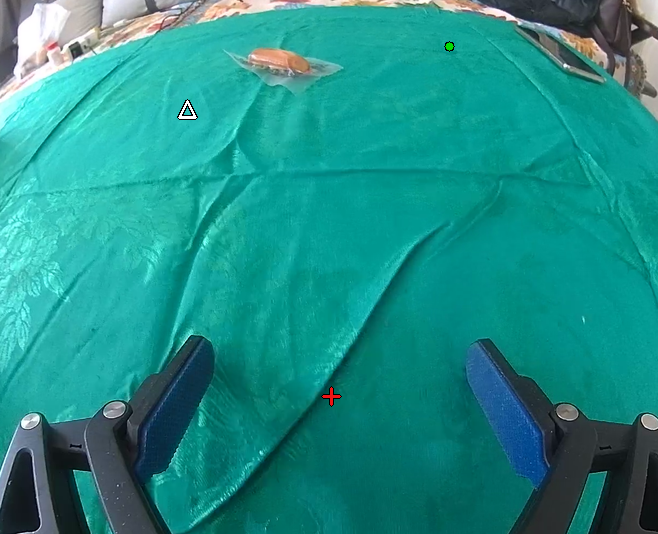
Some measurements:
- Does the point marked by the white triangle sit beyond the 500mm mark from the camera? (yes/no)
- no
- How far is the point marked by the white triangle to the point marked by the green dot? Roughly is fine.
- 279mm
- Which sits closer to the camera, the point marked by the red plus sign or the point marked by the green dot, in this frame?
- the point marked by the red plus sign
